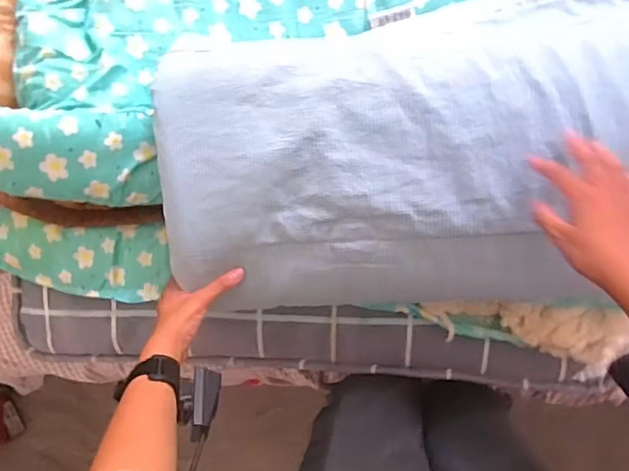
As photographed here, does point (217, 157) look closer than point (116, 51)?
Yes

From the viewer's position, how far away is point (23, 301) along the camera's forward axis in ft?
2.566

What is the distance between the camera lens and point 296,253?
63.2 cm

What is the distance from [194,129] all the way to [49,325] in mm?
402

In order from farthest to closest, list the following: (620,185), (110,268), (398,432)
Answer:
(110,268), (398,432), (620,185)

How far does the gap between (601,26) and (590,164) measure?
179 mm

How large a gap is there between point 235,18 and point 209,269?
338 millimetres

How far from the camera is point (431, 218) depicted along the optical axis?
23.50 inches

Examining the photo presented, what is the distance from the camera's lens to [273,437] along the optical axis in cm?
147.8

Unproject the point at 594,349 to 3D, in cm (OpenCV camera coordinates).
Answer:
(35.0, 14.3, 69.6)

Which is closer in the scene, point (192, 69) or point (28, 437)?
point (192, 69)

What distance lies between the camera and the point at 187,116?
1.946 feet

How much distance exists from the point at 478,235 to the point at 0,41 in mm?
633

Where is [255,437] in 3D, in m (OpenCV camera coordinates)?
(-0.160, 0.543, 1.470)

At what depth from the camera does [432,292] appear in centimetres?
66.7

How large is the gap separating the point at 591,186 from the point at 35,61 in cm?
63.4

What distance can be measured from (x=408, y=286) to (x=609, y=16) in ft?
1.225

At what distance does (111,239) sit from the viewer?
711 mm

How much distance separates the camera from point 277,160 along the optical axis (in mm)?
589

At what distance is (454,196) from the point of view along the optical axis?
59.1 centimetres

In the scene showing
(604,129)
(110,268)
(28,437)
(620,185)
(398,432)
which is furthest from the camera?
(28,437)

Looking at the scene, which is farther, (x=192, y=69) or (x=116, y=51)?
(x=116, y=51)

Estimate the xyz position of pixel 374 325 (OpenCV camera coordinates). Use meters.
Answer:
(0.081, 0.123, 0.747)
